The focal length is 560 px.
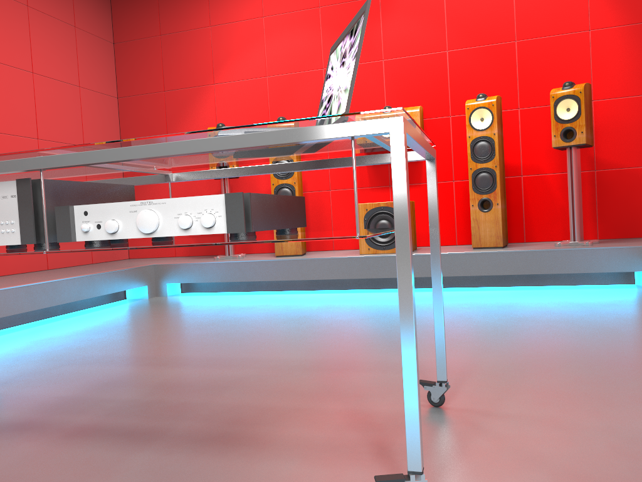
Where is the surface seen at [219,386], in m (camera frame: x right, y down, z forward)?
(-0.32, 0.46, 1.77)

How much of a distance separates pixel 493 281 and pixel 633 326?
1.43 metres

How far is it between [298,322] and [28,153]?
1.82 meters

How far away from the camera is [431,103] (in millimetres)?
4332

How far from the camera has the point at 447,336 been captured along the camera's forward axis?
7.57 feet

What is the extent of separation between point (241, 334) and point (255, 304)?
38.1 inches

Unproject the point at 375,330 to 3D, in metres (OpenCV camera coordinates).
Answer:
(0.25, 0.40, 2.51)

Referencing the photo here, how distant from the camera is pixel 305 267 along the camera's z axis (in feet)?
12.7

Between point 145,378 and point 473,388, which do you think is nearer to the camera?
point 473,388

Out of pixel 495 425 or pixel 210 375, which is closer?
pixel 495 425

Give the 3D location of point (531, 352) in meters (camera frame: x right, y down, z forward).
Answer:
(0.75, 0.39, 1.97)

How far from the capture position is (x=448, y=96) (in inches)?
169

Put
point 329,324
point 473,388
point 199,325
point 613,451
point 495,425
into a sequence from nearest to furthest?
point 613,451, point 495,425, point 473,388, point 329,324, point 199,325

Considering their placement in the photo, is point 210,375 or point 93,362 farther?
point 93,362

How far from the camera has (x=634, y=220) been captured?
156 inches

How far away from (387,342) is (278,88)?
9.97ft

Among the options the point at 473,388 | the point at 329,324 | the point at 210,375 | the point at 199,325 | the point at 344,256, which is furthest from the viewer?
the point at 344,256

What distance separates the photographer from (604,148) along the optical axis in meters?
3.99

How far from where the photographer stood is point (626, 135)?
12.9 feet

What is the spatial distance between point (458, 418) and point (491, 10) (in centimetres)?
365

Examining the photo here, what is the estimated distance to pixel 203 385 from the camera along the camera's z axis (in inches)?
71.0

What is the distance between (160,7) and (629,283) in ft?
14.3

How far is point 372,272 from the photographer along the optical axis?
373 centimetres
